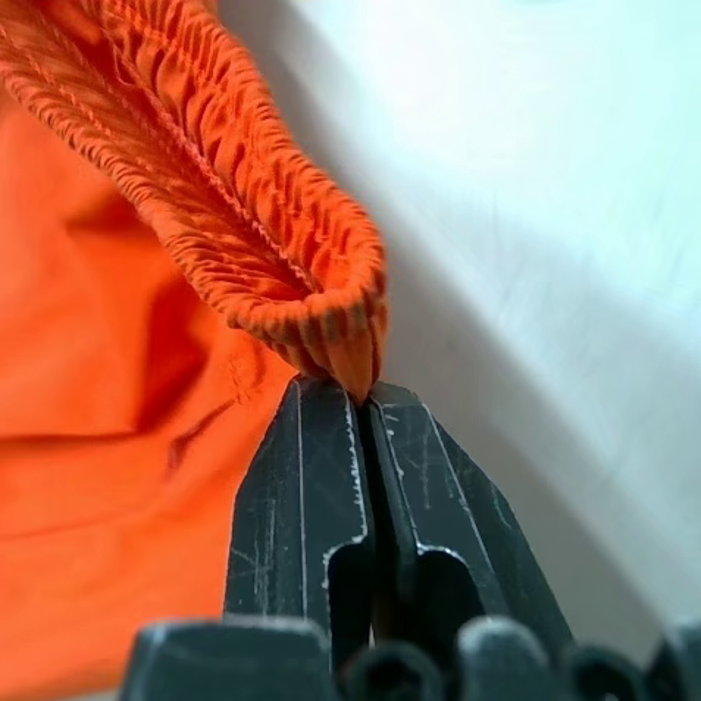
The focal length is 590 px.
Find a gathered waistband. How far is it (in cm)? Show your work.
Location: (237, 206)
Opposite edges: (134, 205), (263, 80)
Size in pixels = √((263 - 134)² + (205 - 80)²) = 180 px
Physical size ≈ 3.3 cm
Distance = focal length × physical size / size in pixels = 590 × 3.3 / 180 = 10.8 cm
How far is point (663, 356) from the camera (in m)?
0.11
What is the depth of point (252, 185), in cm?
10.2
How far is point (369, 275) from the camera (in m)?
0.07
